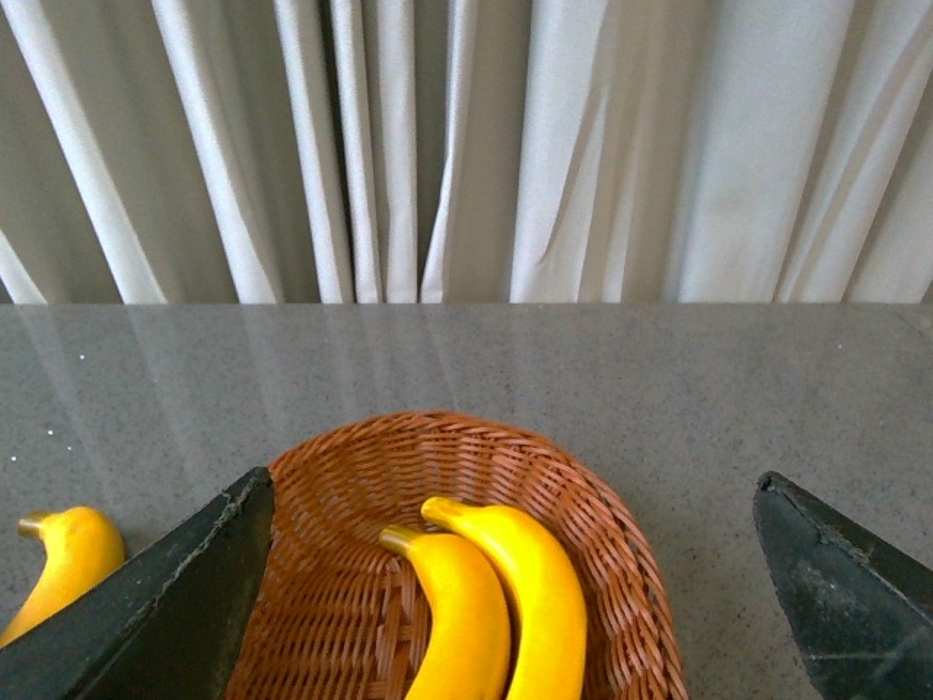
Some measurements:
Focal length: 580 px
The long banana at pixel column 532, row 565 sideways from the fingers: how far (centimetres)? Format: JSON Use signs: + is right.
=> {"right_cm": 2.5}
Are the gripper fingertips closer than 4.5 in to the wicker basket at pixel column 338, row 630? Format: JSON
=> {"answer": false}
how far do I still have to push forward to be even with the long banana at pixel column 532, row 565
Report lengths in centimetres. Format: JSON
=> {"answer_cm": 12.4}
